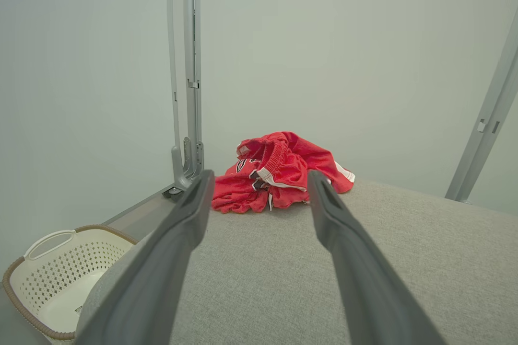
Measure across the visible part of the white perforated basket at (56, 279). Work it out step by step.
Physical size ≈ 26.6 cm
Opposite edges: (29, 322), (91, 225)
Size in pixels = √((91 - 29)² + (322 - 225)²) = 115 px
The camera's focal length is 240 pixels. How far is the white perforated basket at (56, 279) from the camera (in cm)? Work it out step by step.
Depth = focal length × physical size / size in pixels = 240 × 26.6 / 115 = 55.5 cm
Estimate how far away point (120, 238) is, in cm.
63.4
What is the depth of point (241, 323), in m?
0.24
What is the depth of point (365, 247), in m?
0.07
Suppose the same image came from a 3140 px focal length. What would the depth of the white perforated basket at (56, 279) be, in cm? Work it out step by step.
Depth = focal length × physical size / size in pixels = 3140 × 26.6 / 115 = 726.3 cm
